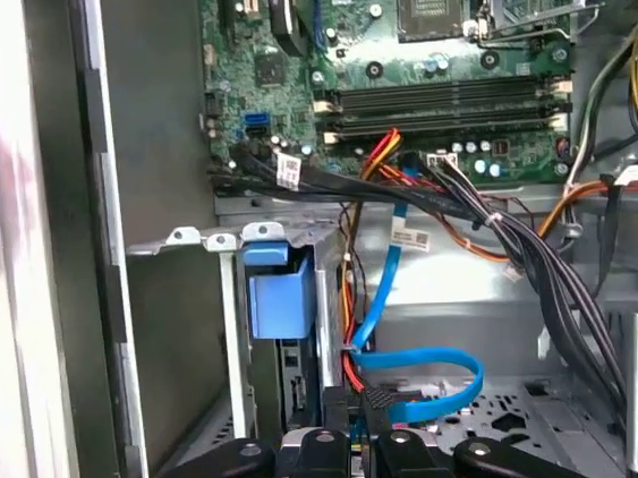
Which has the lower depth value, the point at x=570, y=97 or the point at x=75, y=437?
Answer:
the point at x=75, y=437
Is the point at x=287, y=374 at less than 50 centimeters from the camera? (Y/N)
Answer:
Y
distance from camera to the point at x=556, y=93, in centimetres?
Answer:
27.3 centimeters
Can you estimate how far the point at x=85, y=2 is from the point at x=305, y=92, in centimetres?
Answer:
16.1 centimeters
Range to the point at x=85, y=2, in centimetres?
Answer:
17.1 centimeters
Is the point at x=305, y=92 less than 20 centimeters from the camera? (Y/N)
Answer:
N
I want to know how far the point at x=75, y=437 is from the point at x=287, y=374. (Unit: centimetres)
Answer:
9.0 centimeters
At what distance from the camera does the point at x=467, y=172 appear, in centimetres?
Answer:
29.5 centimeters
